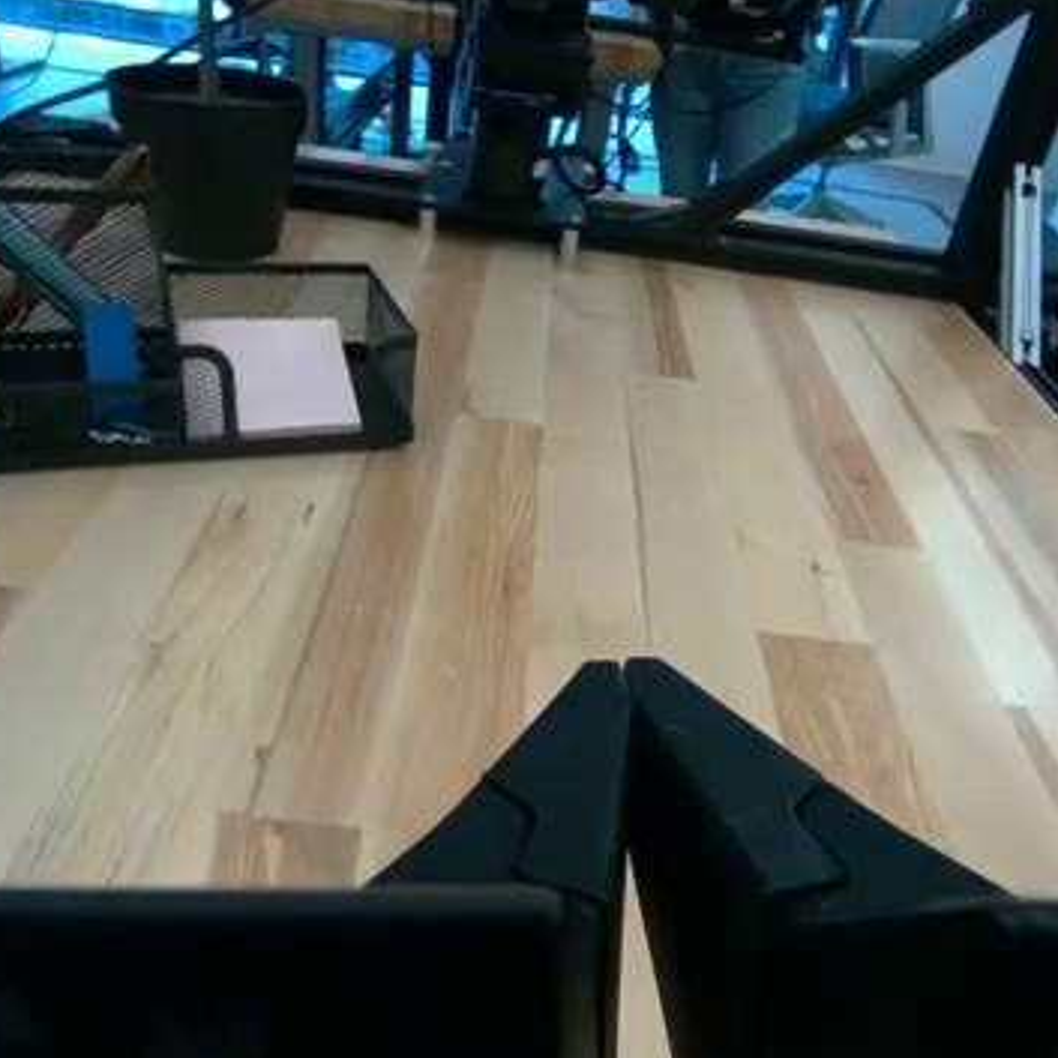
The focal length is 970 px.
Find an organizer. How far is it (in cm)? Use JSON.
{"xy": [4, 406], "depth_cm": 38.0}
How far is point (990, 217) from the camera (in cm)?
71.7
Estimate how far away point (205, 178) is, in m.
0.579
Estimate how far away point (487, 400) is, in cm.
50.7
